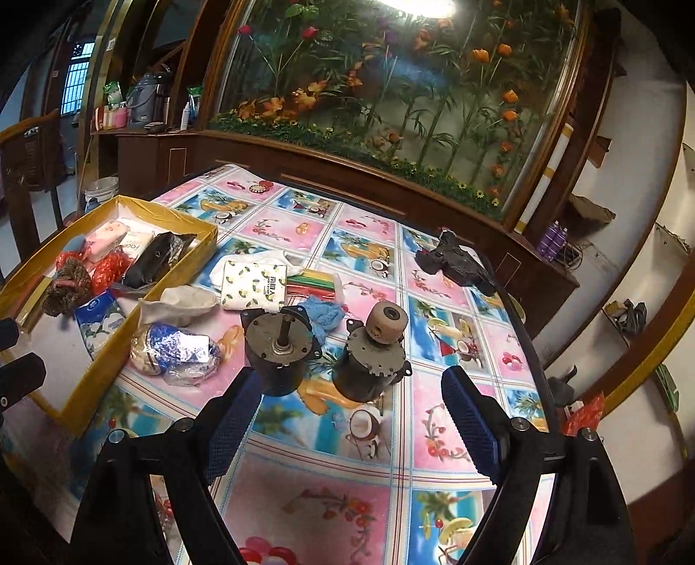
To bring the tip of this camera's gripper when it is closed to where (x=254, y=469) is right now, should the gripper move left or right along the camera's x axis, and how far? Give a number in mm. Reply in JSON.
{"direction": "left", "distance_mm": 80}

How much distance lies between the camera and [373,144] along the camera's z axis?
119.6 cm

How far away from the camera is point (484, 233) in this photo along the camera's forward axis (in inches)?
51.22

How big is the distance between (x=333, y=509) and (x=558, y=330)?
1734 mm

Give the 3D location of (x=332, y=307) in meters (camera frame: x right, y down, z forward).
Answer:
(-0.022, 0.011, 0.305)

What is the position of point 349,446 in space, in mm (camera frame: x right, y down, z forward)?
(-2, 136, 220)

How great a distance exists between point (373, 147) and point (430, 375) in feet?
4.038

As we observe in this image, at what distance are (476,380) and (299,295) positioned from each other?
0.264 m

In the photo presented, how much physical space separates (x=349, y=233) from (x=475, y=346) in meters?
0.325

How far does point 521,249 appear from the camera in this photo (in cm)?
124.6

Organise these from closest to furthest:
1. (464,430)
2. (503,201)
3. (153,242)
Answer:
(464,430) < (153,242) < (503,201)

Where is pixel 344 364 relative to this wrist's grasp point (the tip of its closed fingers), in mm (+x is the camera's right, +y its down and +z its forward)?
(-8, 26, 119)

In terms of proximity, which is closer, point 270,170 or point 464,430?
point 464,430

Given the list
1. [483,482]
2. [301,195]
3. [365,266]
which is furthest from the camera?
[301,195]

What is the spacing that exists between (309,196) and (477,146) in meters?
1.056

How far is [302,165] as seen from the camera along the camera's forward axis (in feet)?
3.964

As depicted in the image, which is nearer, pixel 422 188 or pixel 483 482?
pixel 483 482

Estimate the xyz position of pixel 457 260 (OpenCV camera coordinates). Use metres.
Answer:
(0.226, -0.080, 0.541)

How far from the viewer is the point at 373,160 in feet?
4.011

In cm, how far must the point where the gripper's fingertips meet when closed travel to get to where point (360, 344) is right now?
11.8

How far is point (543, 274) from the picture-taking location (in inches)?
48.06

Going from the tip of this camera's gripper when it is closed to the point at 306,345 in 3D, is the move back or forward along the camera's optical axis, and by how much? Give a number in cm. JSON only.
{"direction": "forward", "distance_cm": 9.7}

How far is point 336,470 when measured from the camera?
0.198 metres

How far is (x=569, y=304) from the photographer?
4.132ft

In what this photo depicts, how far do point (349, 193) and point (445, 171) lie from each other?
1.698 feet

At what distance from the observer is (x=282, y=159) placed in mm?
1200
